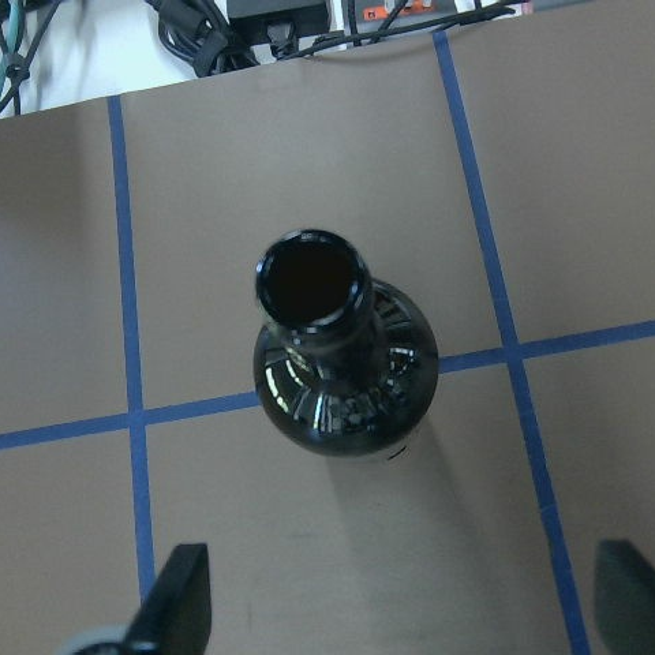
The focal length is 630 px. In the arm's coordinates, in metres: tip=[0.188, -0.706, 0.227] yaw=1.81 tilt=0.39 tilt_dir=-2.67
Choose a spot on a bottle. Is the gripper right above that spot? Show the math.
Bottle: at (347, 358)
Going straight down, the gripper lands at: (406, 526)
Gap right in the image ≈ -0.012 m
Gap up in the image ≈ 0.052 m
Image right, in the arm's axes = (cos(yaw), sin(yaw)) = (cos(1.81), sin(1.81)) = (-0.237, 0.972)
Image up, in the arm's axes = (-sin(yaw), cos(yaw)) = (-0.972, -0.237)
Move = gap right * image right + gap up * image up = -0.012 * (-0.237, 0.972) + 0.052 * (-0.972, -0.237) = (-0.048, -0.024) m
Goal = tip + move = (0.188, -0.706) + (-0.048, -0.024) = (0.140, -0.730) m
Length of the move = sqrt((-0.048)^2 + (-0.024)^2) = 0.054 m
Lined up (within 0.02 m)? 0.054 >= 0.02, so no
